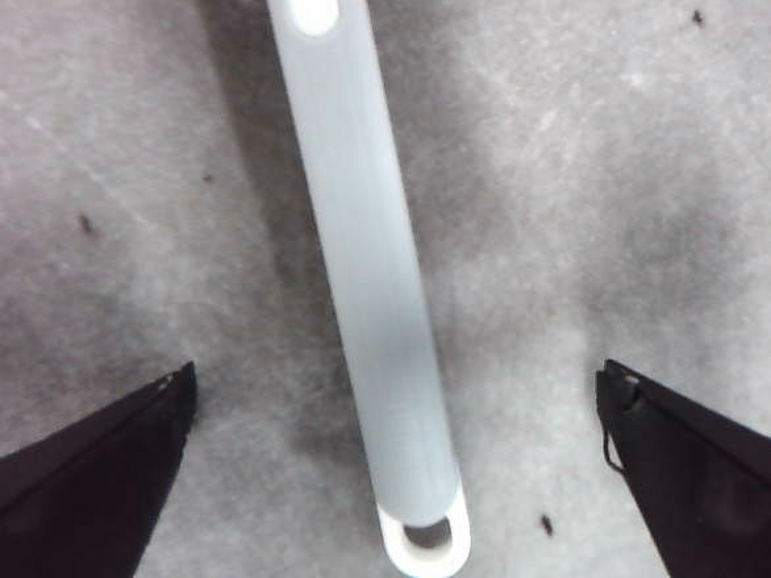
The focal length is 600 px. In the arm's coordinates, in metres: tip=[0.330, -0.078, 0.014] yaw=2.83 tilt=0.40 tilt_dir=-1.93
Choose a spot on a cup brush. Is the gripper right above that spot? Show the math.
Cup brush: pixel (363, 274)
Where the gripper would land: (399, 383)
Gap right in the picture ≈ -0.007 m
Gap up in the picture ≈ 0.024 m
Picture right, in the arm's axes = (cos(yaw), sin(yaw)) = (cos(2.83), sin(2.83)) = (-0.952, 0.307)
Picture up, in the arm's axes = (-sin(yaw), cos(yaw)) = (-0.307, -0.952)
Move = gap right × picture right + gap up × picture up = -0.007 × (-0.952, 0.307) + 0.024 × (-0.307, -0.952) = (-0.001, -0.025) m
New position = tip + move = (0.330, -0.078) + (-0.001, -0.025) = (0.329, -0.103) m
Distance to move = √((-0.001)² + (-0.025)²) = 0.025 m
Lined up (within 0.02 m)? 0.025 ≥ 0.02, so no
